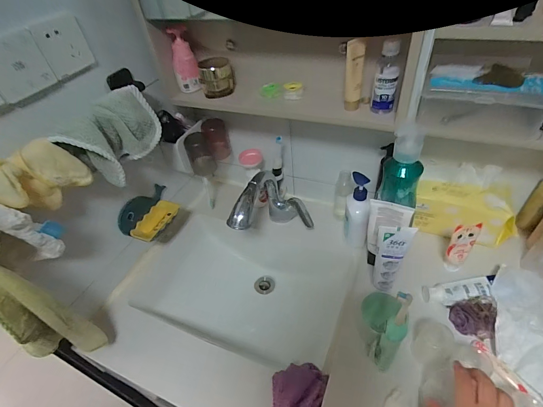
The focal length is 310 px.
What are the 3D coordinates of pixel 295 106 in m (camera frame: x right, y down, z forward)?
(0.049, -0.195, 0.623)

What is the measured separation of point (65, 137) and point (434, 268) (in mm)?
675

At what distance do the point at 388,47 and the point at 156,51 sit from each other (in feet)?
1.362

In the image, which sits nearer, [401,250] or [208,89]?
[401,250]

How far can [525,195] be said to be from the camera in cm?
62.3

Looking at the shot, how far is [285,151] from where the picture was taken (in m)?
0.793

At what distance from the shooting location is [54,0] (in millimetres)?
455

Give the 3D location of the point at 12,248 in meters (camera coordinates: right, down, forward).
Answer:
(-0.370, 0.064, 0.443)

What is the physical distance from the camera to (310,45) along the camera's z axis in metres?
0.583

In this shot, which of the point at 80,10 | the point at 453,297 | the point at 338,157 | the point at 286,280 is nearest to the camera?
the point at 80,10

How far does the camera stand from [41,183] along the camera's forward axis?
0.446m

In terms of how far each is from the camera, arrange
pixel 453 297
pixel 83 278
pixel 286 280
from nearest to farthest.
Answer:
1. pixel 453 297
2. pixel 83 278
3. pixel 286 280

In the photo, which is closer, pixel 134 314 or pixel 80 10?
pixel 80 10

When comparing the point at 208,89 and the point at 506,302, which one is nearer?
the point at 506,302

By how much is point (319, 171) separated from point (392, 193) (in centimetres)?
27.1

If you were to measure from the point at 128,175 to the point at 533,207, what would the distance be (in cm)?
82.8

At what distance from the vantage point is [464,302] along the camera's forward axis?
52.4 cm

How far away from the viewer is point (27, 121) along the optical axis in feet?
1.294

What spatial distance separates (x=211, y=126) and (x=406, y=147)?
0.443 meters

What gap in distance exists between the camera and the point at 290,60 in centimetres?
60.2

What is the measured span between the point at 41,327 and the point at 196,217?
16.49 inches

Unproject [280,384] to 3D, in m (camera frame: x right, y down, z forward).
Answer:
(0.016, 0.325, 0.556)

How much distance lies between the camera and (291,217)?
0.825m
